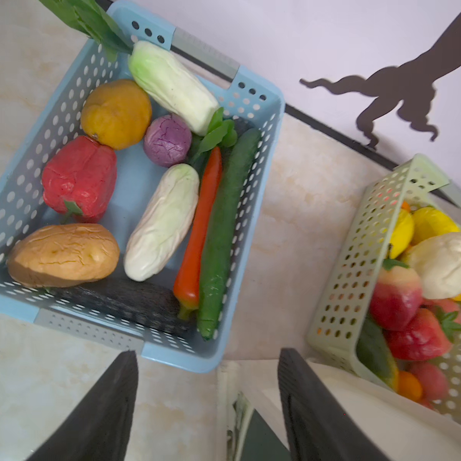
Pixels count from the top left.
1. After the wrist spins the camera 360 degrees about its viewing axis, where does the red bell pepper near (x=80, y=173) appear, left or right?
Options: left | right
left
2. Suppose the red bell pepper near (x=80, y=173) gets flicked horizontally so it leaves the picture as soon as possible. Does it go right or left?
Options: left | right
left
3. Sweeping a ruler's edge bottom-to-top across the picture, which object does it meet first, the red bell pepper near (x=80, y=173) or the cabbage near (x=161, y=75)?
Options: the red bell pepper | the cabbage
the red bell pepper
